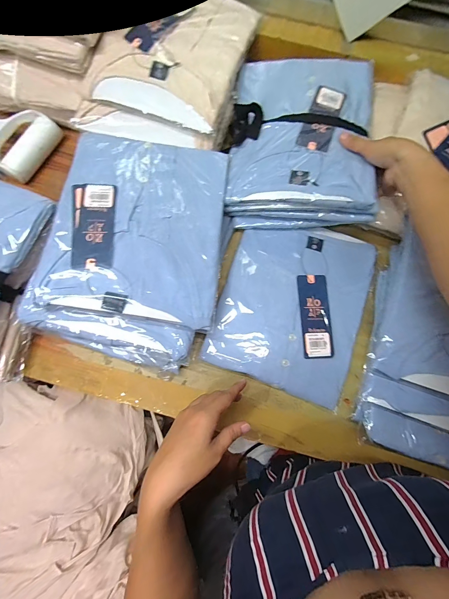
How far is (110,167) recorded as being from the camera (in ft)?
1.204

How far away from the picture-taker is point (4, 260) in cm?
32.3

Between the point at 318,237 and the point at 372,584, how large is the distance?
380 millimetres

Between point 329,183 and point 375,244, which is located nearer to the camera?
point 329,183

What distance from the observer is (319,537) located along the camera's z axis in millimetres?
197

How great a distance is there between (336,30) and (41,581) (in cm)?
110.4

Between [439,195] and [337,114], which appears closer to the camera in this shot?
[439,195]

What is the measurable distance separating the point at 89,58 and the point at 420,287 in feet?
1.880

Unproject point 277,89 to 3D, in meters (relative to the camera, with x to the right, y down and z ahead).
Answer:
(0.081, -0.323, 0.415)

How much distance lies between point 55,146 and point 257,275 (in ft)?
1.368

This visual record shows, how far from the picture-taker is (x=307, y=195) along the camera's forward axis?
0.357 meters

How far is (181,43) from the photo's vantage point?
39.9cm

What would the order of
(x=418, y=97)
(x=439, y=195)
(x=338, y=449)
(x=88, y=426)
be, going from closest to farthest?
(x=439, y=195)
(x=338, y=449)
(x=418, y=97)
(x=88, y=426)

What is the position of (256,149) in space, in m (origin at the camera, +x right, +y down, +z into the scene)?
(0.047, -0.218, 0.392)

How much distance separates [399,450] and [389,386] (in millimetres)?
78

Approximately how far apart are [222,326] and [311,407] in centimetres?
17.1

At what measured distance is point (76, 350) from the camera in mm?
392

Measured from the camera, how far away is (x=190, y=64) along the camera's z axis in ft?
1.281

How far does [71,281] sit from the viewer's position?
0.319m

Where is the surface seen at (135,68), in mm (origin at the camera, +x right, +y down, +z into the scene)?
(-130, -338, 392)

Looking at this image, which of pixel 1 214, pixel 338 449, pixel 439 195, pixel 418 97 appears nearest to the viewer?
pixel 439 195

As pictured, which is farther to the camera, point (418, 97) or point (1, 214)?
point (418, 97)

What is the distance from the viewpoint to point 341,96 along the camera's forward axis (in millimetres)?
399
